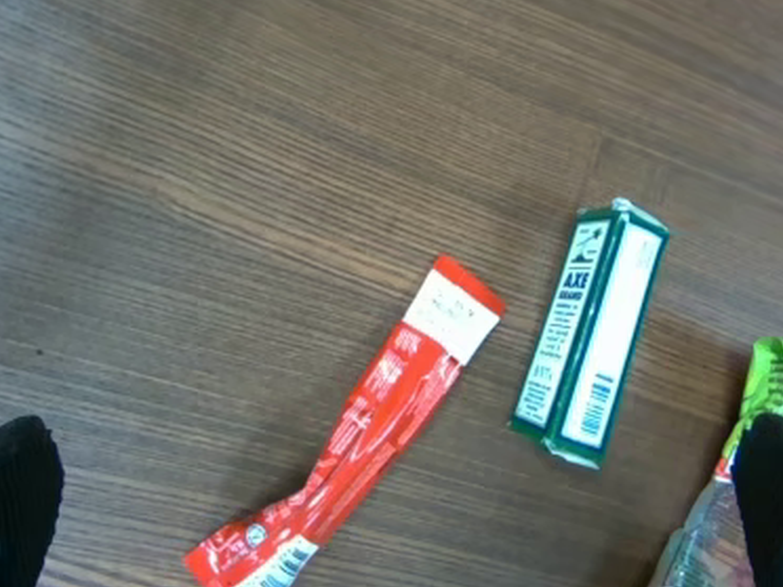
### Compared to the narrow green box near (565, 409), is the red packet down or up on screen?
down

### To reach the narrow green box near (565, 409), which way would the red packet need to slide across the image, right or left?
right

